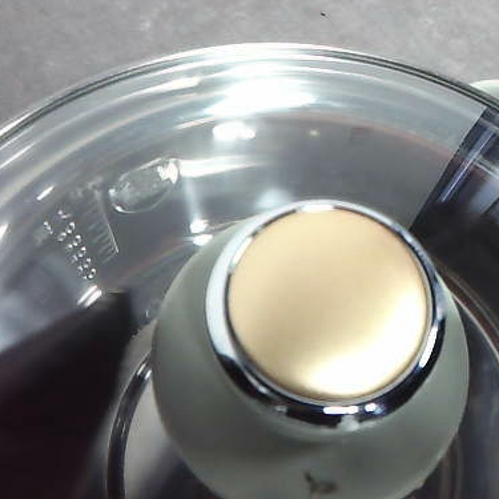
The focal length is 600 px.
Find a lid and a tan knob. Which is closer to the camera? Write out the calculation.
Lid: pixel (95, 194), depth ≈ 19.3 cm
Tan knob: pixel (328, 297), depth ≈ 11.7 cm
Depths: 11.7 < 19.3
Closer: tan knob
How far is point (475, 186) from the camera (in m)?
0.224
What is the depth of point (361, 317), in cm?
11.5
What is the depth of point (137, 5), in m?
0.418
